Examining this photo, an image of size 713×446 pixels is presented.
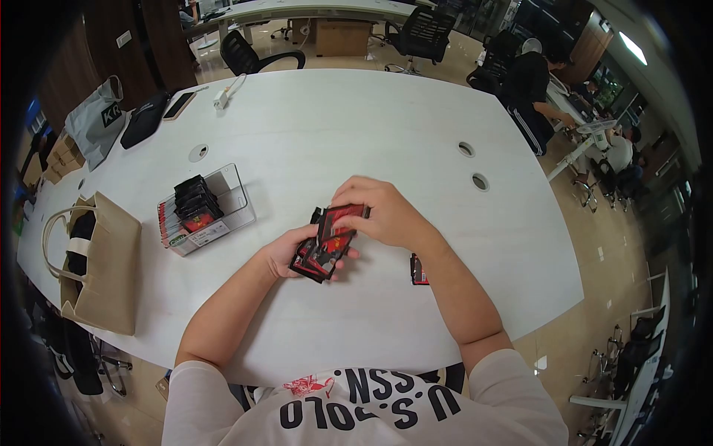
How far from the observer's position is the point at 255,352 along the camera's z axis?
1.067ft

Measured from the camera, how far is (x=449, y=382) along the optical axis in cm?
46.4

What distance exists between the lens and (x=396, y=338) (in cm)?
37.5

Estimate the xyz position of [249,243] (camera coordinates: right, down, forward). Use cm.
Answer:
(-22.1, 4.3, 41.4)

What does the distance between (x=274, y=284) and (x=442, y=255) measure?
11.24 inches

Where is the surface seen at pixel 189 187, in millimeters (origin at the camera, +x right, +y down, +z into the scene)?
(-327, -66, 341)

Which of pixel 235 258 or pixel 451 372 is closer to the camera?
pixel 235 258

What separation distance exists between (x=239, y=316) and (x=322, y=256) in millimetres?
172

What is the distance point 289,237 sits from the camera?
349mm

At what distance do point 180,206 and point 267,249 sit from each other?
19.6cm

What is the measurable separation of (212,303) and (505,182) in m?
0.785

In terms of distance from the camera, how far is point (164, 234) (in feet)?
1.035

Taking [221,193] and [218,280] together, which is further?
[221,193]

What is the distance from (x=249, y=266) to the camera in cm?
35.0

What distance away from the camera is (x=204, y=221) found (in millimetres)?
346

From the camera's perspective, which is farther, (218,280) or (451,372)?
(451,372)

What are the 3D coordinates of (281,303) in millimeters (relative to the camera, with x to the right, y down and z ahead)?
(-144, 148, 378)

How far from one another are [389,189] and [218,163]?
0.460 meters

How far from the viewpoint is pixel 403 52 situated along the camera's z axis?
5.762ft

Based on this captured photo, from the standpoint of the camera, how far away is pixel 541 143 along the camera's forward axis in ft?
4.446

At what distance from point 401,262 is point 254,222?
0.315 meters
